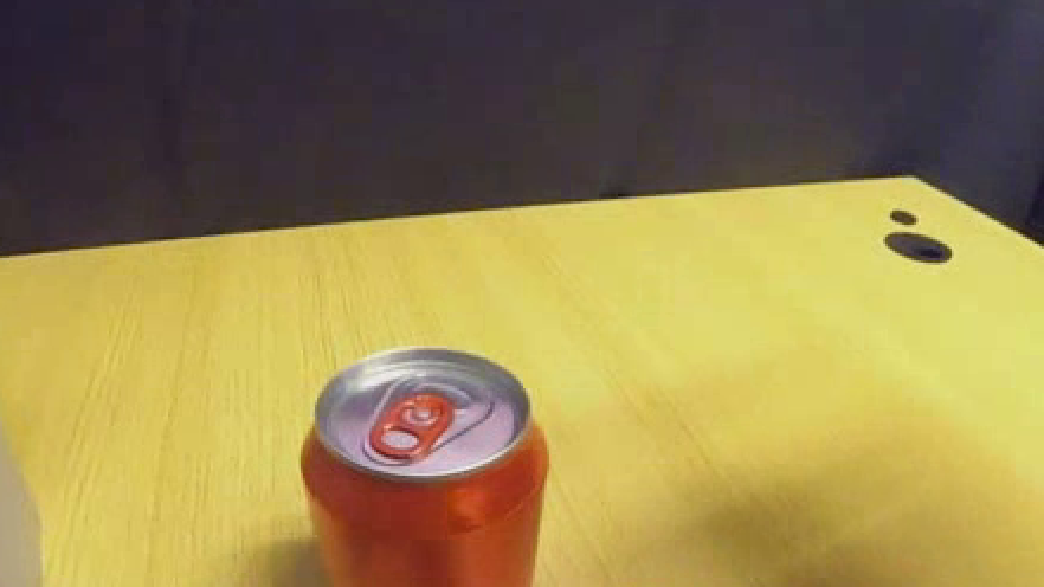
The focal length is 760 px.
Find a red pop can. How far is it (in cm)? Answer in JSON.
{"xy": [424, 517], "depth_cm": 17.3}
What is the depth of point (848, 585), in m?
0.252
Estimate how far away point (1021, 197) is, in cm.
72.6
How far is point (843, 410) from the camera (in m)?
0.351
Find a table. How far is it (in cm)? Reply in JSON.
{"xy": [827, 398], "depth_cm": 36.0}
